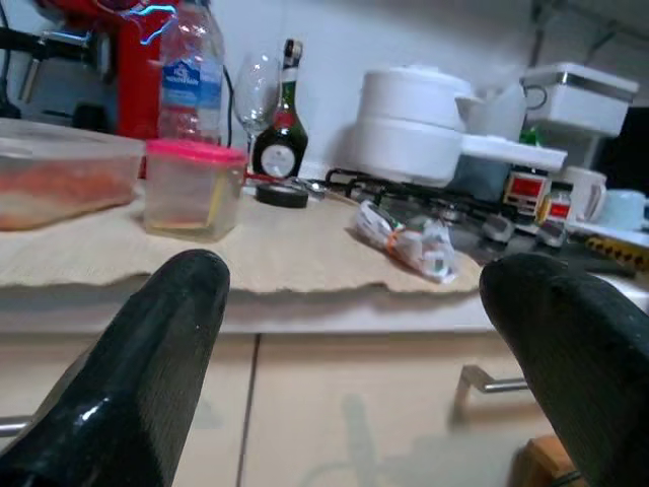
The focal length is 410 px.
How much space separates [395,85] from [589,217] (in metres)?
0.508

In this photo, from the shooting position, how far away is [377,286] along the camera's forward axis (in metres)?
0.285

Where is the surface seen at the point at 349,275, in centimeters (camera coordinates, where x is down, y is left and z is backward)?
(2.7, -1.9, -29.1)

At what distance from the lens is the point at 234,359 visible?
28.9cm

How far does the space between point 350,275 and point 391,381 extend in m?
0.115

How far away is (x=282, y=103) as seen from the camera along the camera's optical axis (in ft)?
2.304

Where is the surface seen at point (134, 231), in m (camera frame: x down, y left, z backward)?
(-0.004, 0.140, -0.307)

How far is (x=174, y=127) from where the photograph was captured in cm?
42.5

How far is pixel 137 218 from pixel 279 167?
390 millimetres

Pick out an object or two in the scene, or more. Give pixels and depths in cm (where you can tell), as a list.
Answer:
- stove [445,207]: 56.1 cm
- water bottle [192,72]

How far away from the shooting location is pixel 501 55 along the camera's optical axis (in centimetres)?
91.2

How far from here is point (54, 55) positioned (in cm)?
53.3

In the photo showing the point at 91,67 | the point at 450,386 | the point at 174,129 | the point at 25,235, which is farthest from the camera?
the point at 91,67

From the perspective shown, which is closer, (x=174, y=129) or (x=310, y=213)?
(x=174, y=129)

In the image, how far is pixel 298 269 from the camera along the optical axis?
0.288 meters

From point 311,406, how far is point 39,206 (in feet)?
0.796

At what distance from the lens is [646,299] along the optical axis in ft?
1.334

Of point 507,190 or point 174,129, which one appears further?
point 507,190
